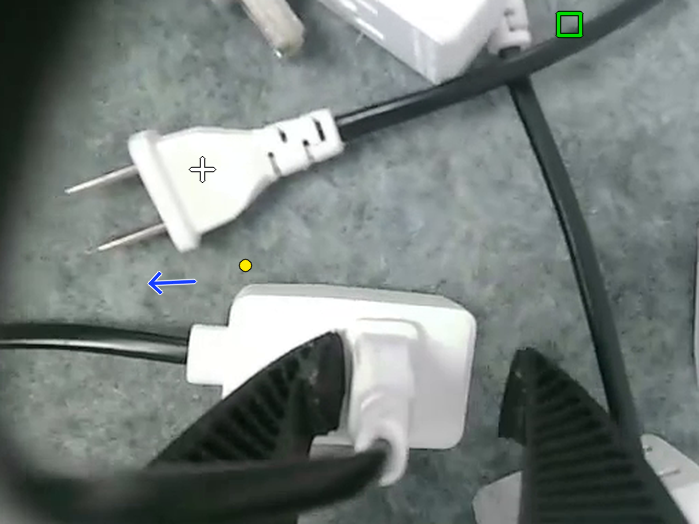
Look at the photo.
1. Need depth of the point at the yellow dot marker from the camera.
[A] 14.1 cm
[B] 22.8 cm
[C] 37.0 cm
A
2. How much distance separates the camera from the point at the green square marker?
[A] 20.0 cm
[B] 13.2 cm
B
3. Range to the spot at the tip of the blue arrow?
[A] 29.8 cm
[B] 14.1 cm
B
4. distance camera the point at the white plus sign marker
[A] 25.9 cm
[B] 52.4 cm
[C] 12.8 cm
C
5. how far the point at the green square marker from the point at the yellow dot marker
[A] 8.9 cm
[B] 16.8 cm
A
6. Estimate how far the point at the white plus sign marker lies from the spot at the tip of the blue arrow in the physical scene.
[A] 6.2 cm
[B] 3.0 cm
B
